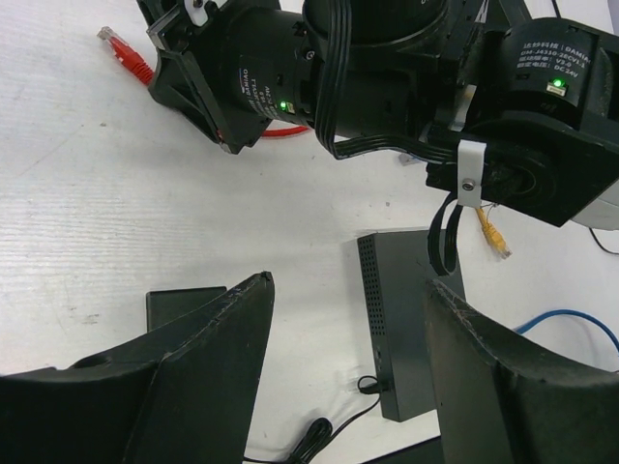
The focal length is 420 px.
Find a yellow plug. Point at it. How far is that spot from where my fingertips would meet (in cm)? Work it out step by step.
Where the fingertips would meet: at (345, 284), depth: about 14.9 cm
Yellow plug: at (494, 239), depth: about 46.6 cm
Ahead = object depth - fingertip depth = 46.6 - 14.9 = 31.7 cm
Right of the fingertips: about 15.5 cm
Down from the fingertips: about -1.5 cm
Total distance = sqrt(ahead^2 + right^2 + down^2) = sqrt(31.7^2 + 15.5^2 + (-1.5)^2) = 35.3 cm
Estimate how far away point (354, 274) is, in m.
0.374
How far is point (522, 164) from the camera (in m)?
0.171
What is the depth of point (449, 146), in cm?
17.9
